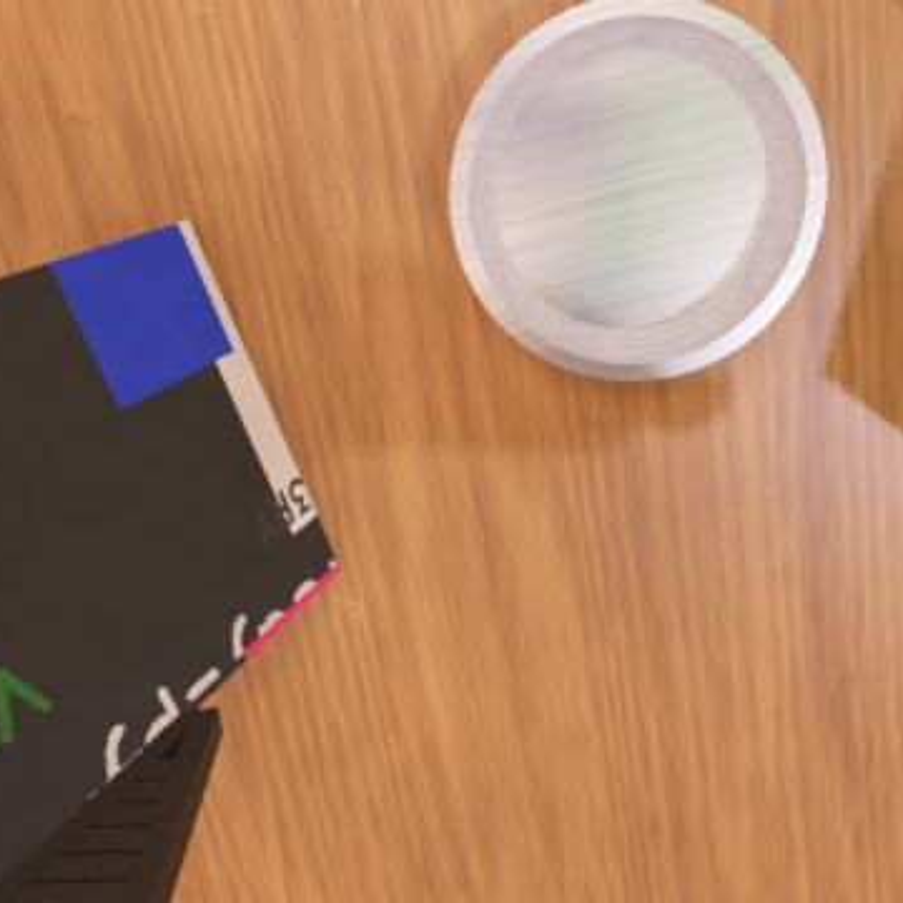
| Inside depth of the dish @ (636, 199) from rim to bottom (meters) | 0.012 m |
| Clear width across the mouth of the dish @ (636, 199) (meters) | 0.057 m |
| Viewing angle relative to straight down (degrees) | 20 deg |
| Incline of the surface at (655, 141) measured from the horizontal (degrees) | 0 deg |
